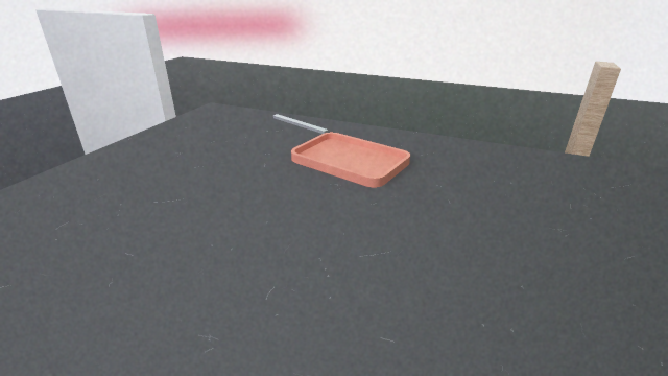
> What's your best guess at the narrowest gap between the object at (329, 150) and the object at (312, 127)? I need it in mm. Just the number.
26
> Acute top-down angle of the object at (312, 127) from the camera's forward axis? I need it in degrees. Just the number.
50
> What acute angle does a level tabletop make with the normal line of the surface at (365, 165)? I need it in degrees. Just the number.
90
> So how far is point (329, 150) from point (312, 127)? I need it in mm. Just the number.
95
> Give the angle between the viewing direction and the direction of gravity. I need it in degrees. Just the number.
61
